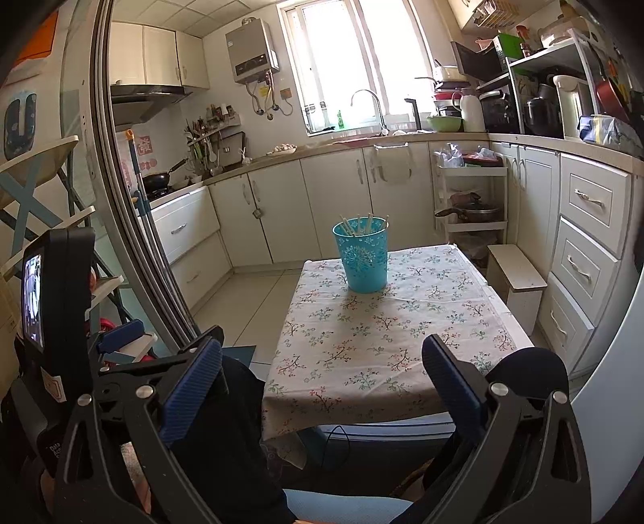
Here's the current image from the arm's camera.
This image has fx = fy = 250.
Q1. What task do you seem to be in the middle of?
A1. Handling sticks in a container

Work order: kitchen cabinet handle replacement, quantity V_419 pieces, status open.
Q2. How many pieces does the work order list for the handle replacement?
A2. The work order lists V_419 pieces.

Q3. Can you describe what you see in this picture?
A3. A kitchen with white cabinets and a bright window, where a blue container holding thin sticks stands on a table with a floral cloth, and two dark gripper jaws reach in from below.

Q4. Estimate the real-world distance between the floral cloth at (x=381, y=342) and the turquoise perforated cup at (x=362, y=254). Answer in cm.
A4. 20.2 cm

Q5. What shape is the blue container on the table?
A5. Round, like a tapered cylinder

